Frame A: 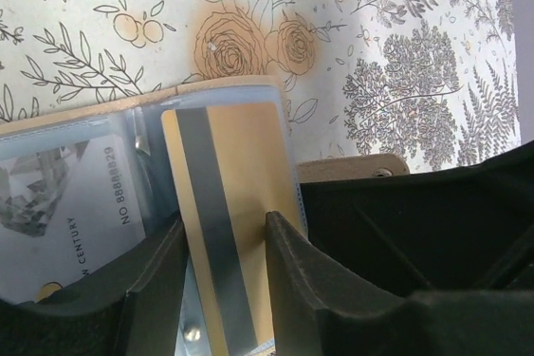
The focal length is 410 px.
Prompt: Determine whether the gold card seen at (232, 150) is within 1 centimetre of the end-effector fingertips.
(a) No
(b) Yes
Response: a

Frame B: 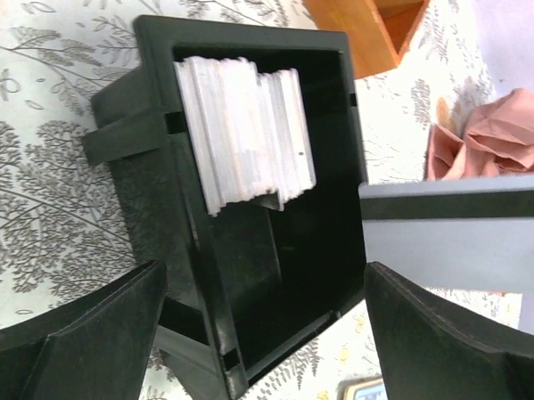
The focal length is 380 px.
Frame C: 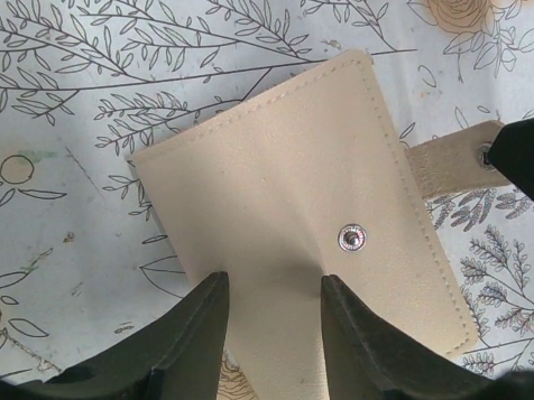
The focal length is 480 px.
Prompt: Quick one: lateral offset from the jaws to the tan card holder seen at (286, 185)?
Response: 0.4 centimetres right

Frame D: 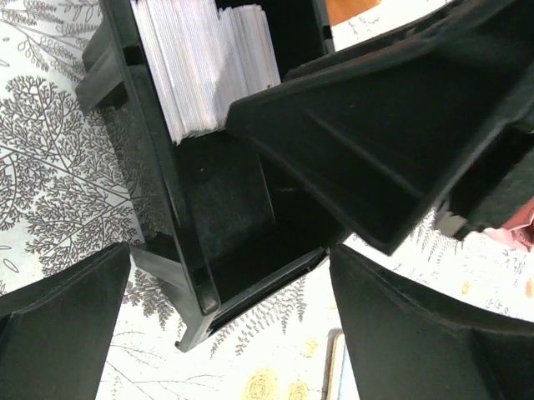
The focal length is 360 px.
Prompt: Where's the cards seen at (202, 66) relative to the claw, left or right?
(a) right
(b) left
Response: b

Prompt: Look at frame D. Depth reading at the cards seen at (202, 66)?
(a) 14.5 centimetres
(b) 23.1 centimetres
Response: a

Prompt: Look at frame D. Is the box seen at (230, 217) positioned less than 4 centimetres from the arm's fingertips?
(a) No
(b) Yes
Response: a

